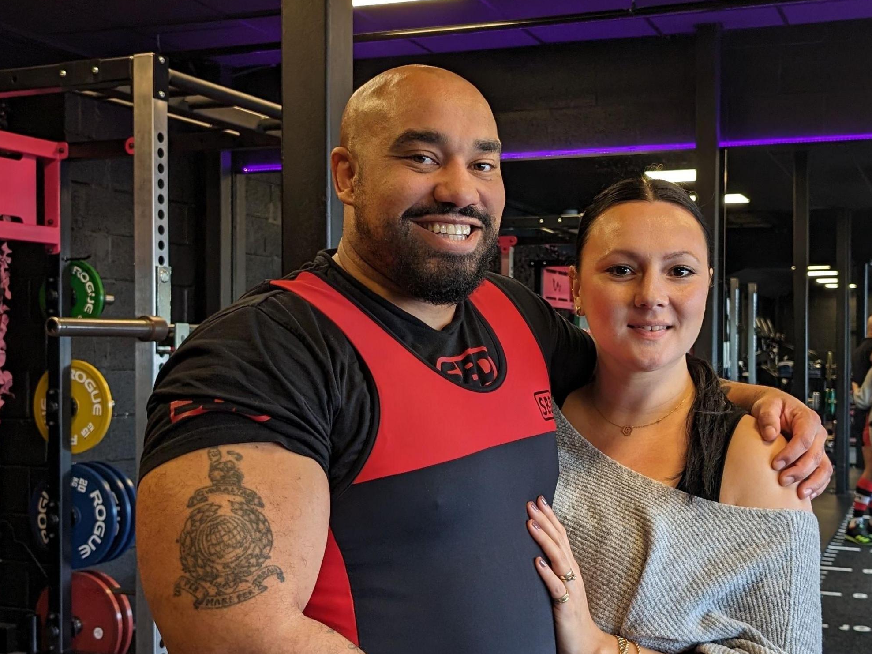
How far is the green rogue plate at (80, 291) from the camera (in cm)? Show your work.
Endpoints: (38, 297), (112, 297)
Actual size ≈ 30.6 cm
Size in pixels = 112 − 38 = 74 px
Focal length ≈ 1150 px
Depth = focal length × actual size / size in pixels = 1150 × 30.6 / 74 = 475.5 cm
